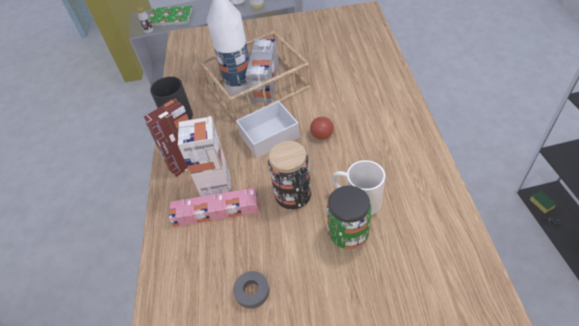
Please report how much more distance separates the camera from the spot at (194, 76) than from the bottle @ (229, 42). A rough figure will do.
23 centimetres
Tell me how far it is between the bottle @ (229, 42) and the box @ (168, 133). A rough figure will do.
30 centimetres
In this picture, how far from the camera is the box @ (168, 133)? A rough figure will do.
98 centimetres
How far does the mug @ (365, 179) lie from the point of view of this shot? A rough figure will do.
97 centimetres
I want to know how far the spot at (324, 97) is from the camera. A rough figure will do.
121 centimetres
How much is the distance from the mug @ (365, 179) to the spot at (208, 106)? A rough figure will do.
52 centimetres
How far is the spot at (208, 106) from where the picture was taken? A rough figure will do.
123 centimetres
